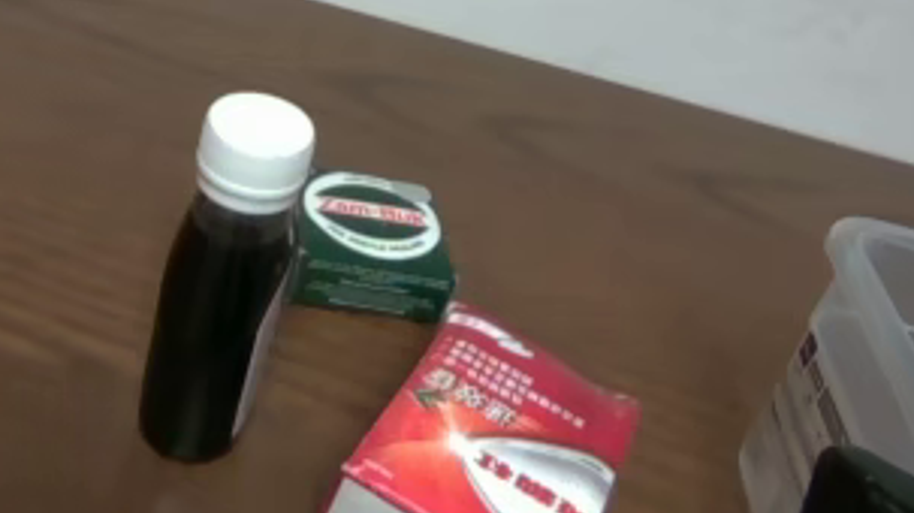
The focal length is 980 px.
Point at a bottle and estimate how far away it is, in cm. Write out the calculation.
Location: (221, 294)
Endpoints: (166, 262), (286, 294)
Span in pixels = sqrt((286 - 166)^2 + (294 - 262)^2) = 124 px
Real span ≈ 3.5 cm
Depth = focal length * real span / span in pixels = 980 * 3.5 / 124 = 27.7 cm
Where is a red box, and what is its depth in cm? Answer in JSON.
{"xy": [469, 502], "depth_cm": 26.8}
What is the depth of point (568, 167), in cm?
51.6
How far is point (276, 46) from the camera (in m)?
0.560
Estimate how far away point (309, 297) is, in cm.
37.2
